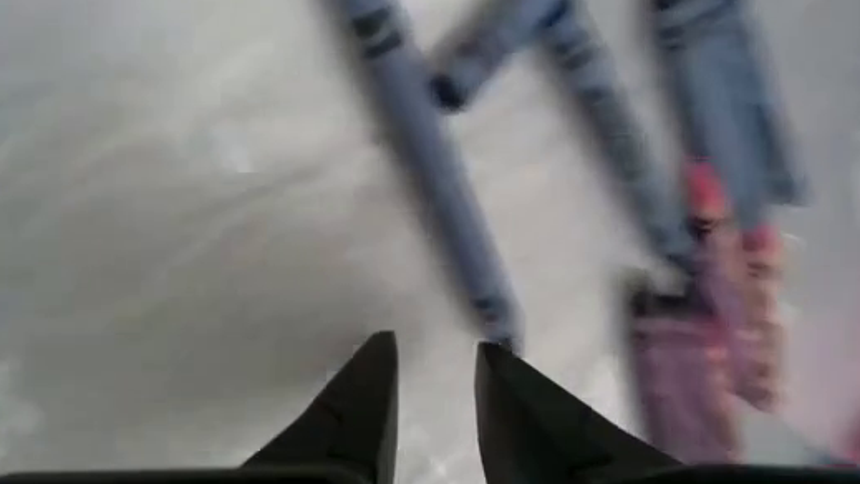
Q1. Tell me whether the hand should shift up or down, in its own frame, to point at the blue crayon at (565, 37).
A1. up

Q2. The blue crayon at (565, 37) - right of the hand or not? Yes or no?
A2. yes

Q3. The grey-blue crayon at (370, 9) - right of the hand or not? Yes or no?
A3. no

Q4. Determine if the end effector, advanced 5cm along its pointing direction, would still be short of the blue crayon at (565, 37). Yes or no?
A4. no

